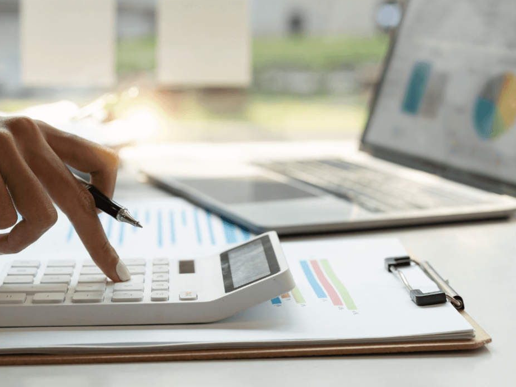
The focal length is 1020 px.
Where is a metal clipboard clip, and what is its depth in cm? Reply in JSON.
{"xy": [431, 275], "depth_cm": 55.4}
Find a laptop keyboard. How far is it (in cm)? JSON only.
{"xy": [370, 186], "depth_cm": 74.6}
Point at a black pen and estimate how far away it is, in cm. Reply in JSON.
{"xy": [109, 204], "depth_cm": 54.9}
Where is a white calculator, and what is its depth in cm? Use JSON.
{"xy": [142, 290], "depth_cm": 52.0}
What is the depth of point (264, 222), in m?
0.65
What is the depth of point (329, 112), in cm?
106.7
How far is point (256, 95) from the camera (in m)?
1.04
